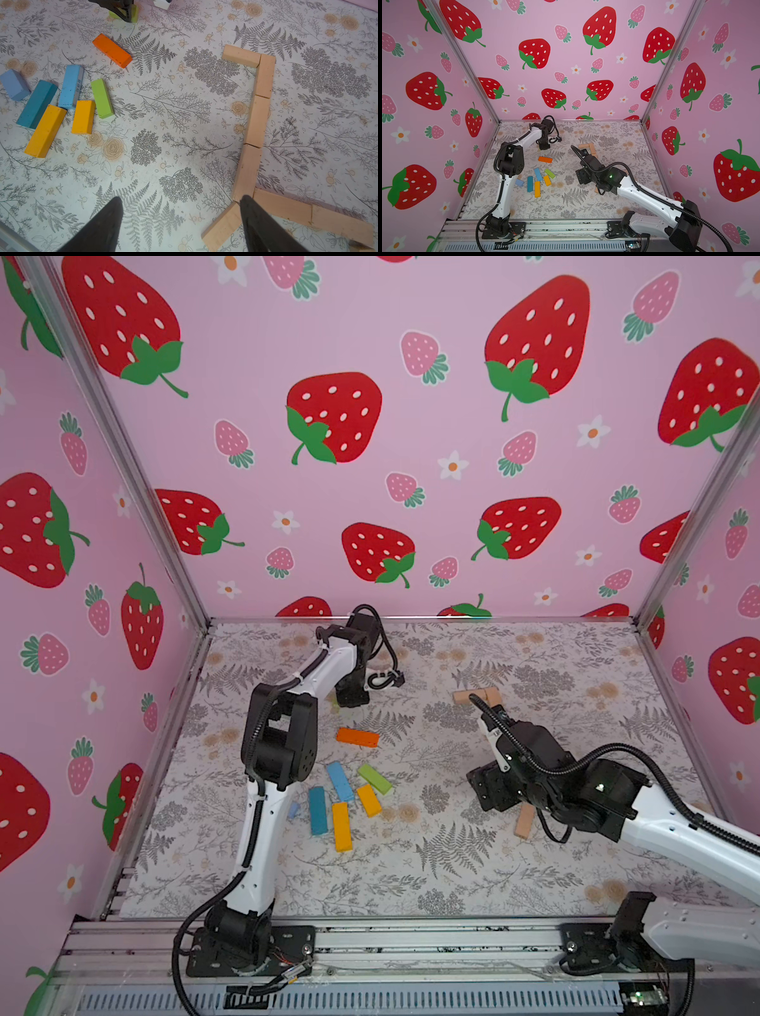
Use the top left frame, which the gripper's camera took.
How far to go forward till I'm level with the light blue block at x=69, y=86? Roughly 8.9 in.
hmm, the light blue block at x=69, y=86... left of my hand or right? Left.
